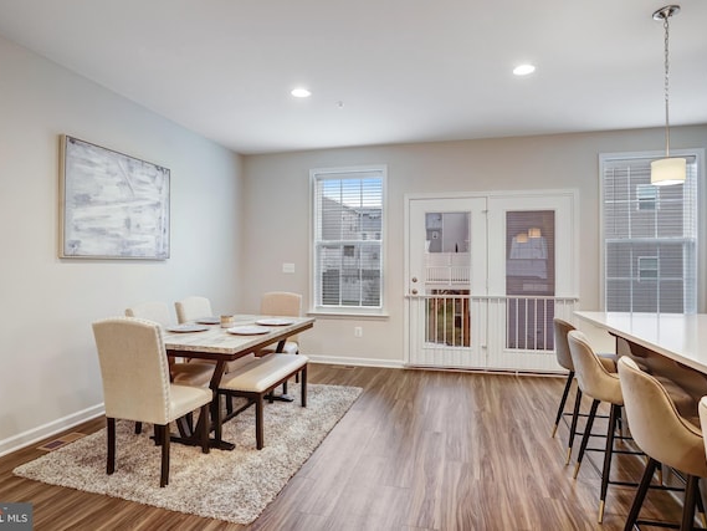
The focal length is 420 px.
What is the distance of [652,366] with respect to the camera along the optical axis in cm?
260

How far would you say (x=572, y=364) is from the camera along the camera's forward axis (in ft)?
9.26

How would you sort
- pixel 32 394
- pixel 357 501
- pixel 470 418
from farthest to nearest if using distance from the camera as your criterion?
1. pixel 470 418
2. pixel 32 394
3. pixel 357 501

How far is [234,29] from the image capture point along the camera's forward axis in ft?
8.42

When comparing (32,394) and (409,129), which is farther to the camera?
(409,129)

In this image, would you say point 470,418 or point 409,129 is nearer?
point 470,418

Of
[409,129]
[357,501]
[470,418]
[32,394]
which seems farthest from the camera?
[409,129]

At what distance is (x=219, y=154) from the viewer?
505 cm

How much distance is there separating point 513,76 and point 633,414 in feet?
8.46

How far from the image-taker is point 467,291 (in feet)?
16.1

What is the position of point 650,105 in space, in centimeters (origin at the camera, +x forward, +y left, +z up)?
(382, -265, 143)

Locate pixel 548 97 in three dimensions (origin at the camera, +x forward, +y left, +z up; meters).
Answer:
(3.64, -1.67, 1.44)

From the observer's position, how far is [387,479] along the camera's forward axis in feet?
7.94

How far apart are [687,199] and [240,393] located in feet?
15.7

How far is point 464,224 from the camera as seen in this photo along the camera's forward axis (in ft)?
16.1

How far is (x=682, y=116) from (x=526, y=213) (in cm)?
163

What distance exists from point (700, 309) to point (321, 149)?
14.6 ft

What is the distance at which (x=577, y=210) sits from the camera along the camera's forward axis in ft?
15.3

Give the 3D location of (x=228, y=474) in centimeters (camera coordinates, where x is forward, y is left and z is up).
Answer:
(240, 72, -120)

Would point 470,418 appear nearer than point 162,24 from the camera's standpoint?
No

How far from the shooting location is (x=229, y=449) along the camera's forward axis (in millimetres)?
2711

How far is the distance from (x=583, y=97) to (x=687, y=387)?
2.53m

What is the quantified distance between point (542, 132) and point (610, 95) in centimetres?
103
